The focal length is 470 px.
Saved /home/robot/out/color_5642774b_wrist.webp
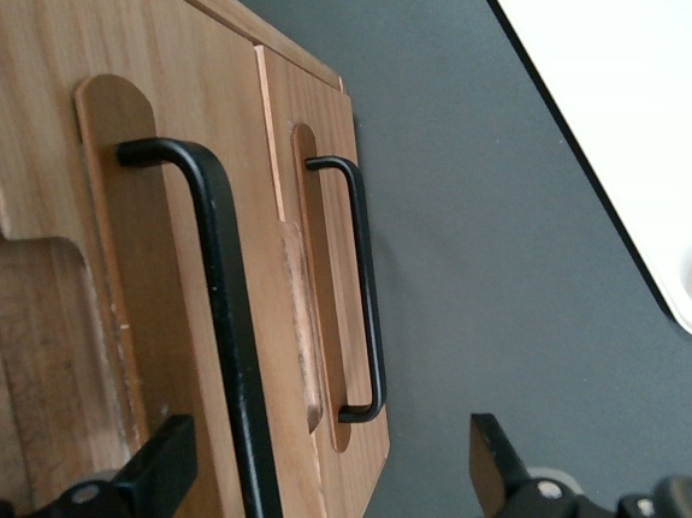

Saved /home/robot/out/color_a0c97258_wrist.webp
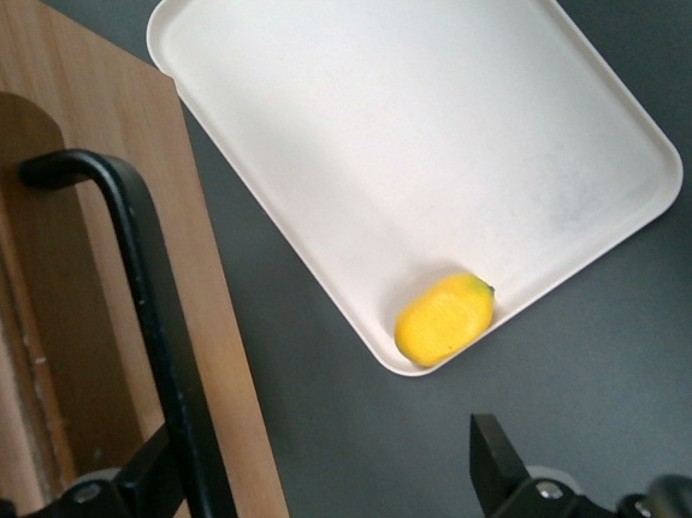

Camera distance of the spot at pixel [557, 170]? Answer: 34 cm.
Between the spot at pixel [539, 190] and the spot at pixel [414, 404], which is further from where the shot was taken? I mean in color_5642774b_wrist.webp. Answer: The spot at pixel [414, 404].
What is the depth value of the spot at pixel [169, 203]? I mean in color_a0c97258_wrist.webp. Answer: 21 cm.
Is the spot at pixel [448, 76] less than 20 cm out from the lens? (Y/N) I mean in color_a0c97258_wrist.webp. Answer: N.
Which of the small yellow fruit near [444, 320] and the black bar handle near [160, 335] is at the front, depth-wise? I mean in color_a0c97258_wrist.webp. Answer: The black bar handle.
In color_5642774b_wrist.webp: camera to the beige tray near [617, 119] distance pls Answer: 33 cm.
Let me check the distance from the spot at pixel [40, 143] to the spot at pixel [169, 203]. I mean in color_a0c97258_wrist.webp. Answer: 6 cm.
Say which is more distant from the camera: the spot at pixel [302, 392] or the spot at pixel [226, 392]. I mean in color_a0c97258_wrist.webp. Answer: The spot at pixel [302, 392].
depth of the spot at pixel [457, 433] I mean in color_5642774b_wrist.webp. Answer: 41 cm.
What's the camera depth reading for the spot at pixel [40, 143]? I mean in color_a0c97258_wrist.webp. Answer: 15 cm.
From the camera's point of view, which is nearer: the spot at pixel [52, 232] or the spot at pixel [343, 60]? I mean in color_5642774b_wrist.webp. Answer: The spot at pixel [52, 232].
